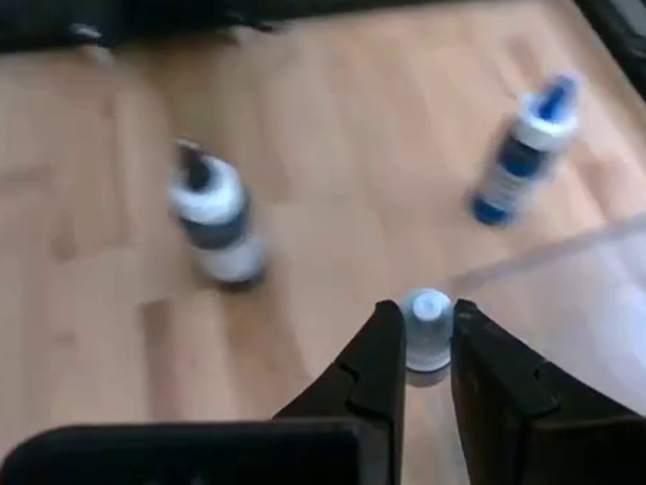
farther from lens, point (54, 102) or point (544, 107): point (54, 102)
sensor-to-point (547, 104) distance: 227 mm
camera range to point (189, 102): 356 mm
